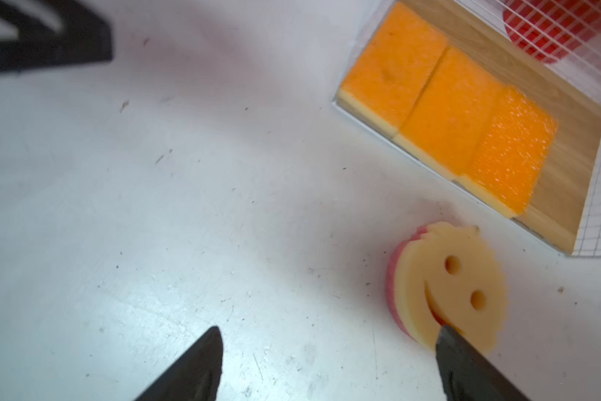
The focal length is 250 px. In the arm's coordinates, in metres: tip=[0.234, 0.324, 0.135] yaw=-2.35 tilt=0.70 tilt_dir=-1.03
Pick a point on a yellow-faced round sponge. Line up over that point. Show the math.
Yellow-faced round sponge: pixel (450, 287)
Spot straight below the gripper: (293, 290)
Gap right in the picture ≈ 0.127 m
Gap up in the picture ≈ 0.003 m
Picture right, in the arm's axes = (cos(yaw), sin(yaw)) = (cos(-2.35), sin(-2.35)) = (-0.703, -0.711)
Picture up, in the arm's axes = (-sin(yaw), cos(yaw)) = (0.711, -0.703)
Move = gap right × picture right + gap up × picture up = 0.127 × (-0.703, -0.711) + 0.003 × (0.711, -0.703) = (-0.087, -0.092) m
New position = tip + move = (0.234, 0.324) + (-0.087, -0.092) = (0.147, 0.232) m
Length of the move = √((-0.087)² + (-0.092)²) = 0.127 m
Lined up to begin with (within 0.02 m)? 0.127 ≥ 0.02, so no
